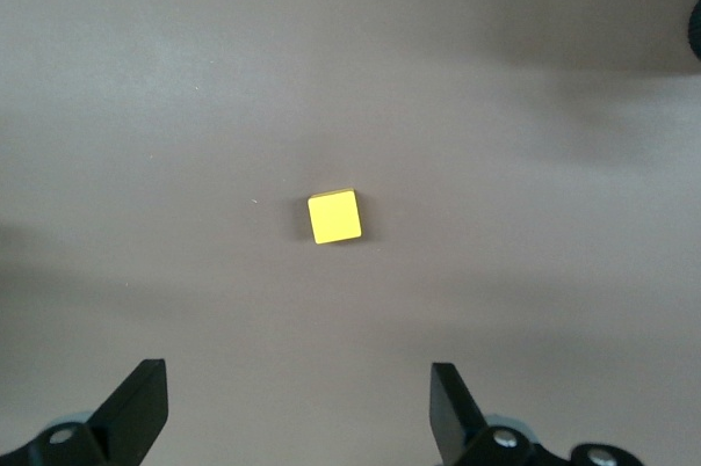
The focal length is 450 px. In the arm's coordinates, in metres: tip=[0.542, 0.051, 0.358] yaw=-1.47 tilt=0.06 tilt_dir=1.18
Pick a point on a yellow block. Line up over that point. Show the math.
Yellow block: at (335, 218)
Going straight down, the gripper lands at: (334, 240)
Error right in the picture ≈ 0.001 m
Error up in the picture ≈ 0.023 m
Picture right, in the arm's axes = (cos(yaw), sin(yaw)) = (cos(-1.47), sin(-1.47)) = (0.101, -0.995)
Picture up, in the arm's axes = (-sin(yaw), cos(yaw)) = (0.995, 0.101)
Move = error right × picture right + error up × picture up = 0.001 × (0.101, -0.995) + 0.023 × (0.995, 0.101) = (0.023, 0.001) m
Target = tip + move = (0.542, 0.051) + (0.023, 0.001) = (0.565, 0.052) m
Distance to move = √(0.023² + 0.001²) = 0.023 m
Lined up already (within 0.02 m)? 0.023 ≥ 0.02, so no
